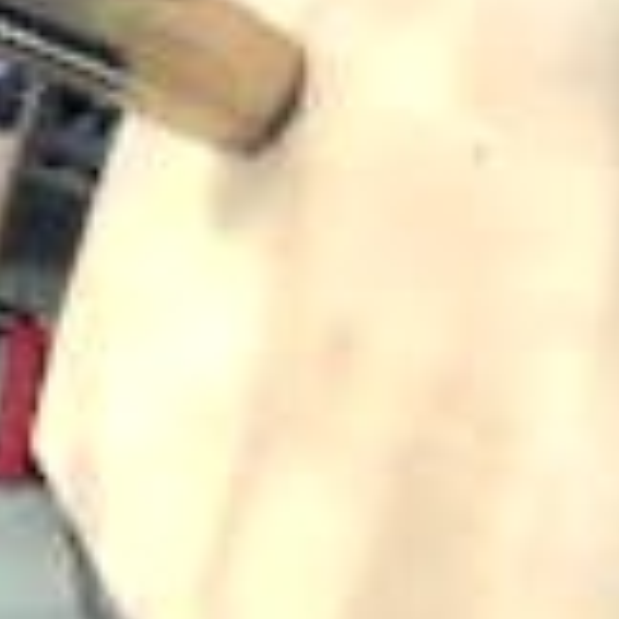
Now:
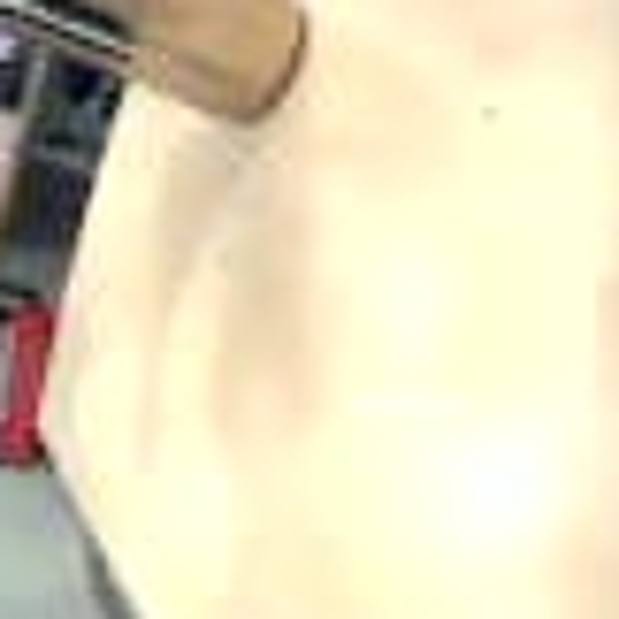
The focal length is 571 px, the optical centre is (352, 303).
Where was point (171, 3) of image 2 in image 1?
[168, 37]
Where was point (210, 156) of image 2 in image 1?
[206, 188]
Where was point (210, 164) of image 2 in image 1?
[206, 195]
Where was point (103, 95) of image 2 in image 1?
[97, 114]
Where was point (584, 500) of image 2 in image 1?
[573, 527]
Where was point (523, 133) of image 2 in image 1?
[515, 173]
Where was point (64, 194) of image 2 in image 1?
[58, 215]
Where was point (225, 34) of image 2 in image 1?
[221, 69]
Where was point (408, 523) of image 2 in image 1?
[404, 548]
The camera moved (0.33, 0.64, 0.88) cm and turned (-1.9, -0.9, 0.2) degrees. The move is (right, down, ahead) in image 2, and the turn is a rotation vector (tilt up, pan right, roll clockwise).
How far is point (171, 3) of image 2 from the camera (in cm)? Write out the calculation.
In image 1: (168, 37)
Lens distortion: too large to triangulate
Depth ≈ 29.8 cm
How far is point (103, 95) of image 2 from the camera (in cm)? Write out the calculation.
In image 1: (97, 114)
Lens distortion: too large to triangulate
Depth ≈ 197.6 cm
